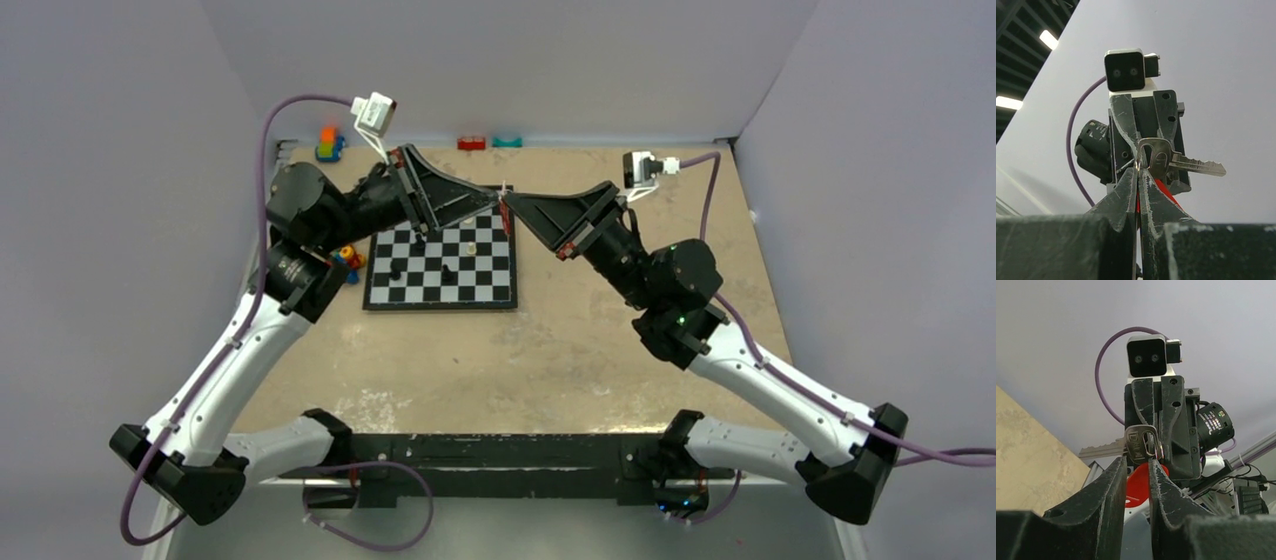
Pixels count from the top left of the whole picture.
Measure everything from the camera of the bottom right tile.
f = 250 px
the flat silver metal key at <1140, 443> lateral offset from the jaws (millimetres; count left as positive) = -2
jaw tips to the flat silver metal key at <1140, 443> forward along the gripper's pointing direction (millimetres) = 11
